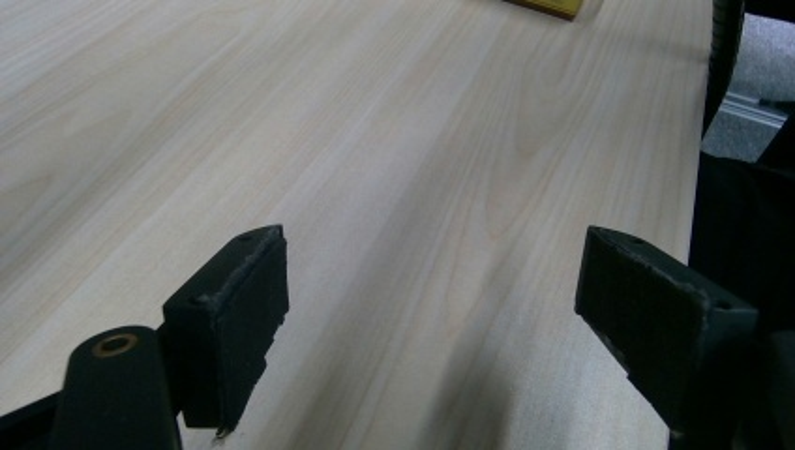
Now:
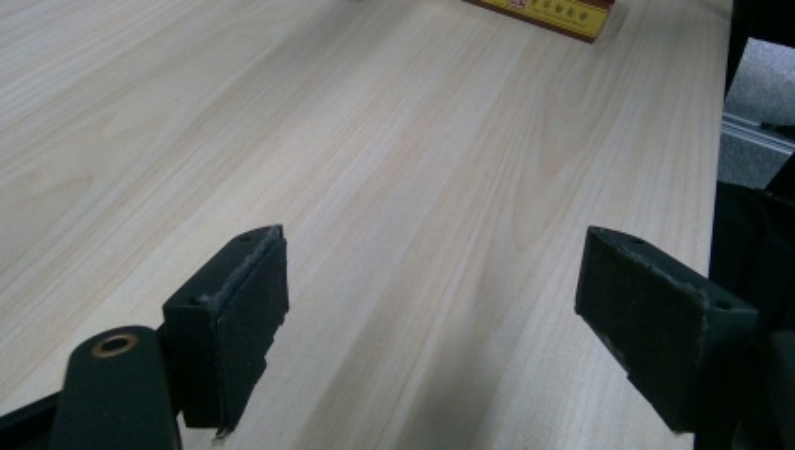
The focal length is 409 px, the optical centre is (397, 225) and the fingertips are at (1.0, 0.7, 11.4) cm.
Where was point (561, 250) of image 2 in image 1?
[536, 236]
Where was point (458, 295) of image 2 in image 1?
[428, 286]
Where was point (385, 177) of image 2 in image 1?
[354, 166]
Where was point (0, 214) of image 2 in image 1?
out of view
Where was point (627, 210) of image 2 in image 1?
[605, 194]
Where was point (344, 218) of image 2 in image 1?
[311, 210]
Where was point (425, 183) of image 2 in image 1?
[396, 171]
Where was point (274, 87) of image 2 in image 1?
[241, 77]
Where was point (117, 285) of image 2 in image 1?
[75, 287]
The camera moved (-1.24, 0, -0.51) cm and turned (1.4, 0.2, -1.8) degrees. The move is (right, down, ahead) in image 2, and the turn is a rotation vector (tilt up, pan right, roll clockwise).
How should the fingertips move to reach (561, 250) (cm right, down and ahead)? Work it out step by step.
In image 1: (536, 236)
Lens distortion: small
With the camera's turn undone = (536, 236) rotated by (-1.4, -0.2, 1.8) degrees = (534, 250)
Disparity in x = 534 - 561 = -27 px
Pixels from centre = 534 - 397 = 137 px
Depth = (focal length * move right - pixels from centre * move ahead) / disparity = (409 * (-1.24) - 137 * (-0.51)) / (-27) = (-507.16 - (-69.87)) / (-27) = -437.29 / (-27) = 16.2 cm
Right of the camera = (x - centre x) * depth / focal length = (561 - 397) * 16.2 / 409 = 6.5 cm
Down from the camera = (y - centre y) * depth / focal length = (250 - 225) * 16.2 / 409 = 1.0 cm
Offset = (right, down, depth) - fingertips = (6.5, 1.0, 16.2) - (1.0, 0.7, 11.4) = (5.5, 0.3, 4.8) cm
Between the fingers? no
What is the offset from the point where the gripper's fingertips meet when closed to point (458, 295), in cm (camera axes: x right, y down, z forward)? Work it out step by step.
In image 1: (428, 286)
Lens distortion: small
With the camera's turn undone = (428, 286) rotated by (-1.4, -0.2, 1.8) degrees = (425, 297)
Disparity in x = 425 - 458 = -33 px
Pixels from centre = 425 - 397 = 28 px
Depth = (focal length * move right - pixels from centre * move ahead) / disparity = (409 * (-1.24) - 28 * (-0.51)) / (-33) = (-507.16 - (-14.28)) / (-33) = -492.88 / (-33) = 14.9 cm
Right of the camera = (x - centre x) * depth / focal length = (458 - 397) * 14.9 / 409 = 2.2 cm
Down from the camera = (y - centre y) * depth / focal length = (295 - 225) * 14.9 / 409 = 2.6 cm
Offset = (right, down, depth) - fingertips = (2.2, 2.6, 14.9) - (1.0, 0.7, 11.4) = (1.2, 1.9, 3.5) cm
Between the fingers? no
